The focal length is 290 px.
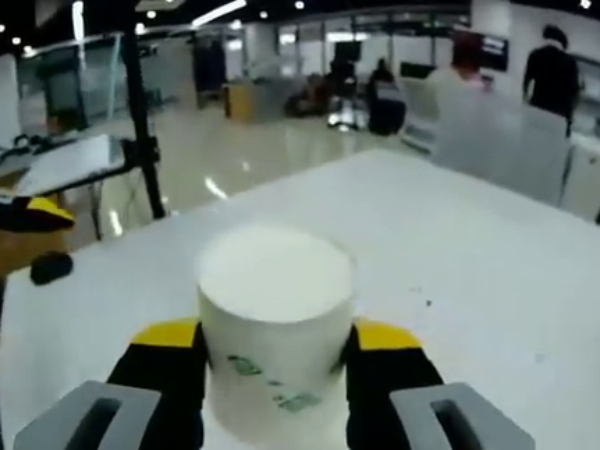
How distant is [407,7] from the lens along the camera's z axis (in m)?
4.07

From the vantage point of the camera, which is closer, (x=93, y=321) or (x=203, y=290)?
(x=203, y=290)

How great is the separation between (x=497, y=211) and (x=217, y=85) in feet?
19.16

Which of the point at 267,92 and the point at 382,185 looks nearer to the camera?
the point at 382,185

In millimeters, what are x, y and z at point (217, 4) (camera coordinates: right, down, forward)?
(-1520, -4256, 4395)

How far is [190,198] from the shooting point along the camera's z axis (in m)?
2.62

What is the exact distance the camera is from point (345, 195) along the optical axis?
2.342ft

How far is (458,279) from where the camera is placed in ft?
1.42

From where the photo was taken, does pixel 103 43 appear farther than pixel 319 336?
Yes

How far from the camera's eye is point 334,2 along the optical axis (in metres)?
4.43

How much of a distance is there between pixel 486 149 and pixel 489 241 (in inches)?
17.30

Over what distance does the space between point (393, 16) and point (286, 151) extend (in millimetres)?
3485

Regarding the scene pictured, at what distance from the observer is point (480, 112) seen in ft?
2.56

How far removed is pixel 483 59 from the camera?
6.508ft

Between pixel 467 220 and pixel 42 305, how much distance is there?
85.0 cm

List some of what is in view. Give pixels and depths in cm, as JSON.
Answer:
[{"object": "dark stand", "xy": [141, 117], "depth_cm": 59.1}]

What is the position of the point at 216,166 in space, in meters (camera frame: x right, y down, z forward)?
(-0.979, -0.681, 3.320)

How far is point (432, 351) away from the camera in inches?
12.64
